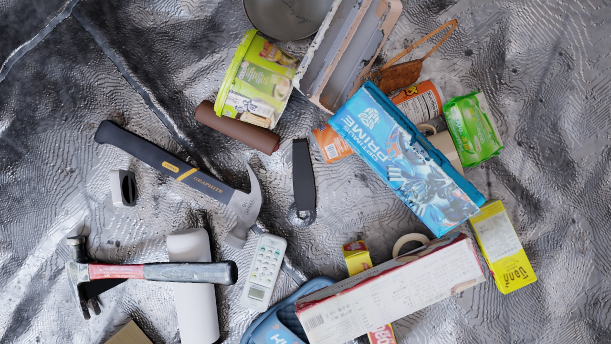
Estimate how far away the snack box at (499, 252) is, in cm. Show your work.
Opposite edges: (482, 205), (520, 288)
Physical size across the line of sight ~ 15.2 cm
Size in pixels = sqrt((520 - 482)**2 + (288 - 205)**2) = 91 px
Focal length ~ 440 px
Distance from the camera = focal length * physical size / size in pixels = 440 * 15.2 / 91 = 73.5 cm
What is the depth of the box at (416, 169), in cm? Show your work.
Opposite edges: (348, 99), (465, 221)
Physical size across the line of sight ~ 24.6 cm
Size in pixels = sqrt((465 - 348)**2 + (221 - 99)**2) = 169 px
Distance from the camera = focal length * physical size / size in pixels = 440 * 24.6 / 169 = 64.0 cm
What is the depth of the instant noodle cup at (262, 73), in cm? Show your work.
Opposite edges: (255, 29), (219, 116)
Physical size across the line of sight ~ 14.7 cm
Size in pixels = sqrt((255 - 219)**2 + (116 - 29)**2) = 94 px
Distance from the camera = focal length * physical size / size in pixels = 440 * 14.7 / 94 = 68.8 cm
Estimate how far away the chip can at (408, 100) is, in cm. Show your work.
Opposite edges: (318, 146), (442, 92)
Physical size across the line of sight ~ 22.1 cm
Size in pixels = sqrt((442 - 318)**2 + (146 - 92)**2) = 135 px
Distance from the camera = focal length * physical size / size in pixels = 440 * 22.1 / 135 = 72.0 cm
